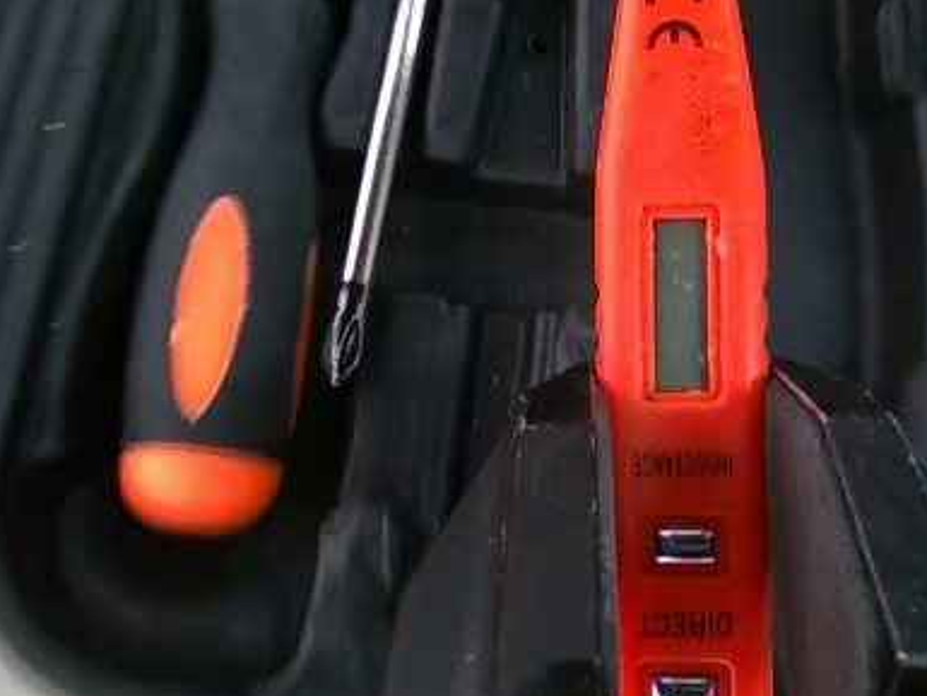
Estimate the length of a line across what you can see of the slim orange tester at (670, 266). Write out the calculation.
Physical span: about 1.7 cm
Endpoints: (595, 267), (766, 265)
Span in the image = sqrt((766 - 595)^2 + (267 - 265)^2) = 171 px
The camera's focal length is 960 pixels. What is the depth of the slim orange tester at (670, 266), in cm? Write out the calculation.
Distance = focal length * physical span / span in the image = 960 * 1.7 / 171 = 9.5 cm
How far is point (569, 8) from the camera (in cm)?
15.1
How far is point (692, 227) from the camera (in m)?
0.091
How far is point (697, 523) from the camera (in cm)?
9.1
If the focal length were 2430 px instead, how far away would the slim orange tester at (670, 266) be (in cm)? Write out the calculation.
Distance = focal length * physical span / span in the image = 2430 * 1.7 / 171 = 24.2 cm
